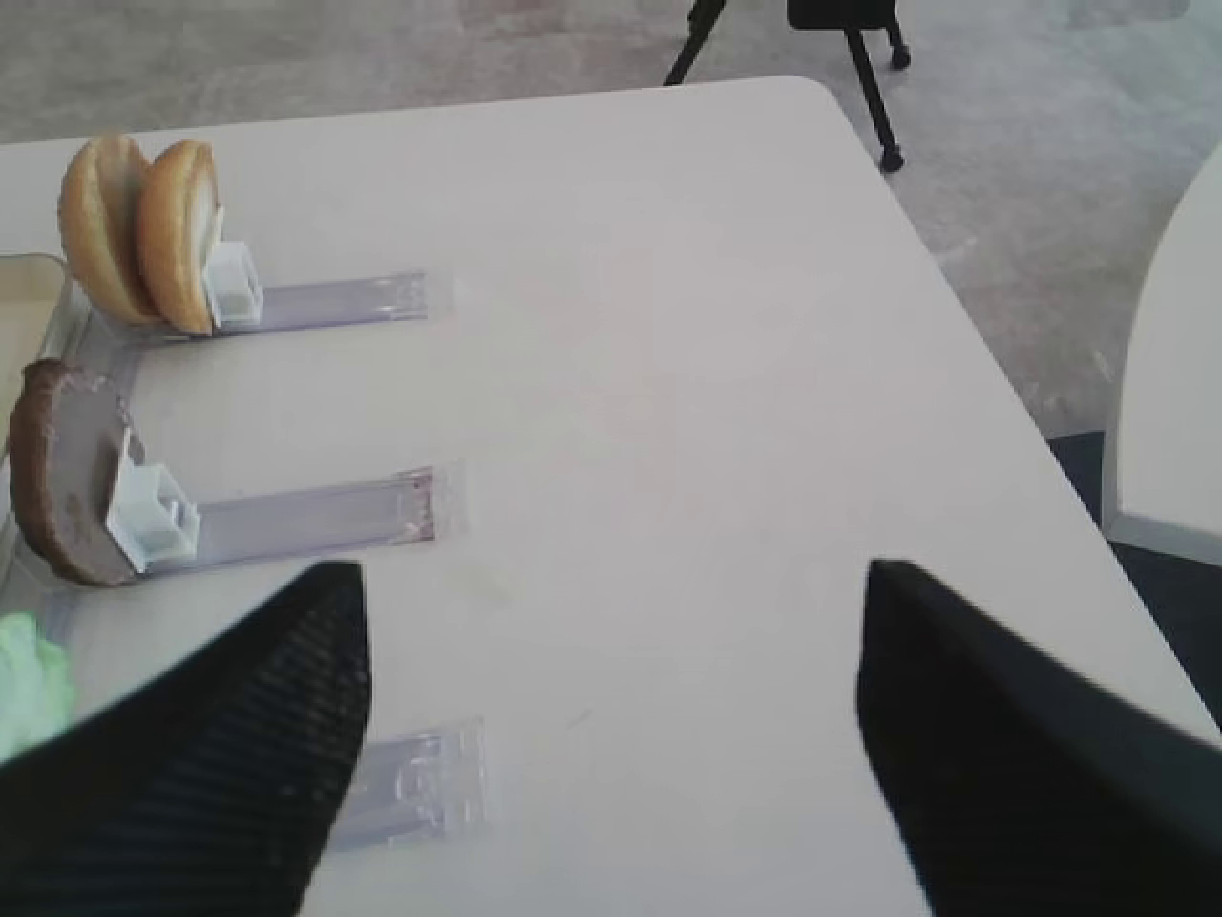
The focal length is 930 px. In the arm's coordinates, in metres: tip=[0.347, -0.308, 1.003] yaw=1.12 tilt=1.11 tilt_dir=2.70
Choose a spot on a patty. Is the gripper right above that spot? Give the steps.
Patty: pixel (58, 497)
Where the gripper would land: below the image
Gap right in the image ≈ -0.199 m
Gap up in the image ≈ 0.139 m
Image right, in the arm's axes = (cos(yaw), sin(yaw)) = (cos(1.12), sin(1.12)) = (0.436, 0.900)
Image up, in the arm's axes = (-sin(yaw), cos(yaw)) = (-0.900, 0.436)
Move = gap right × image right + gap up × image up = -0.199 × (0.436, 0.900) + 0.139 × (-0.900, 0.436) = (-0.212, -0.118) m
New position = tip + move = (0.347, -0.308) + (-0.212, -0.118) = (0.135, -0.426) m
Distance to move = √((-0.212)² + (-0.118)²) = 0.243 m
Lined up (within 0.02 m)? 0.243 ≥ 0.02, so no
